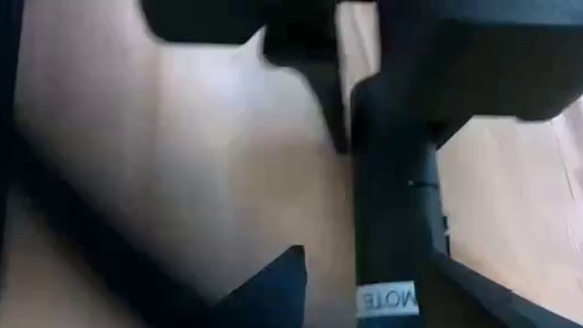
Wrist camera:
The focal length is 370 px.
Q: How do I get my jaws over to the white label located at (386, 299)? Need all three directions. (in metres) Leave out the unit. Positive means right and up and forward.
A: [0.009, -0.027, 0.022]
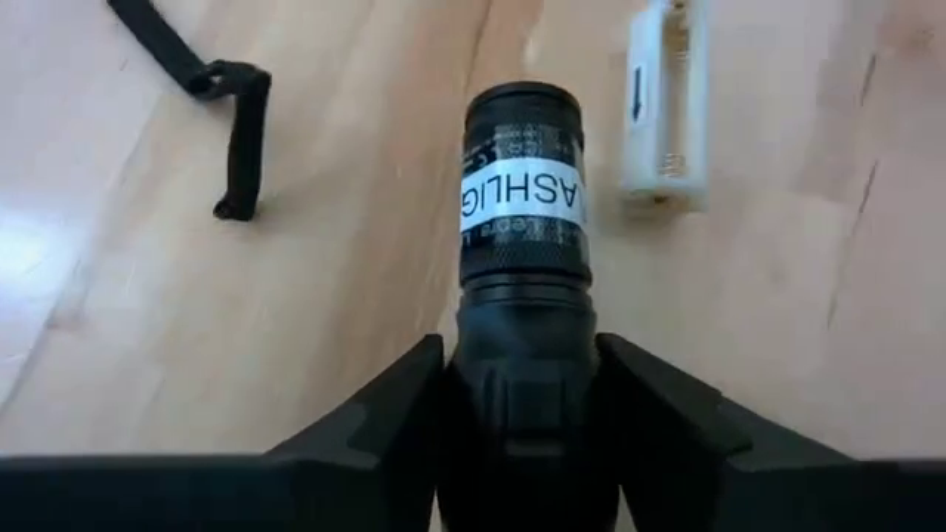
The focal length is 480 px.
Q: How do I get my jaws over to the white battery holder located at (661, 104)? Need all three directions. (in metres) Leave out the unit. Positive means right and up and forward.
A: [0.038, 0.054, 0.036]
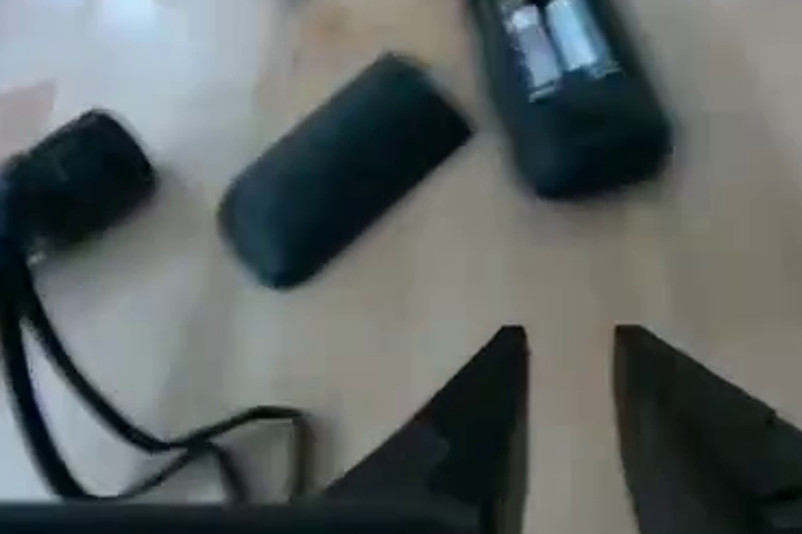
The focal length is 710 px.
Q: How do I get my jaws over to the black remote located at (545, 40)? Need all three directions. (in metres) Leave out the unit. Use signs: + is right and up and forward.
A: [0.000, 0.039, 0.092]
